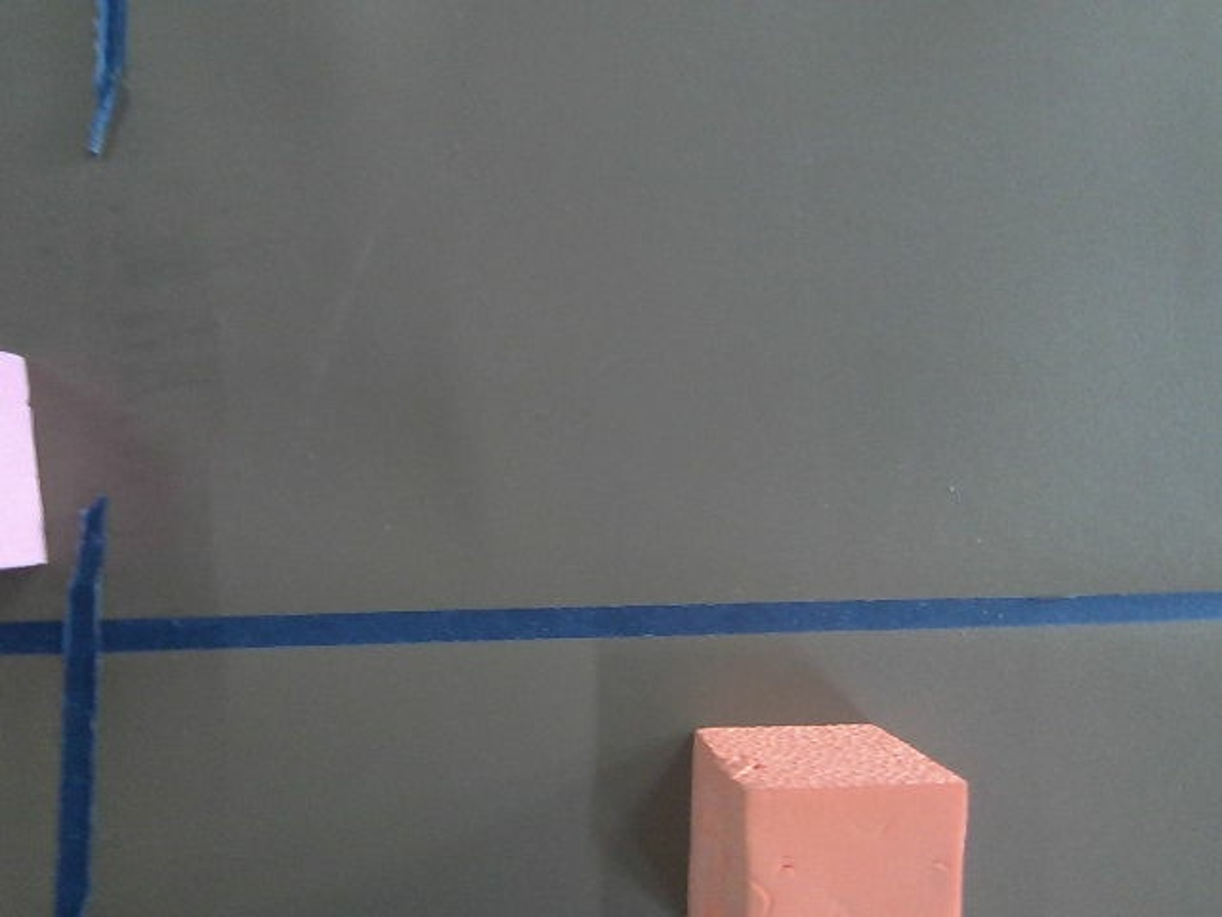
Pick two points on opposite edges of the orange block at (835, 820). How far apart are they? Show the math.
Actual size ≈ 7.9 cm
Edges: (692, 820), (967, 820)
Size in pixels = 967 − 692 = 275 px
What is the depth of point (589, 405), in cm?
27.9
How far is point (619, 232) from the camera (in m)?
0.283
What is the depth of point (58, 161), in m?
0.264
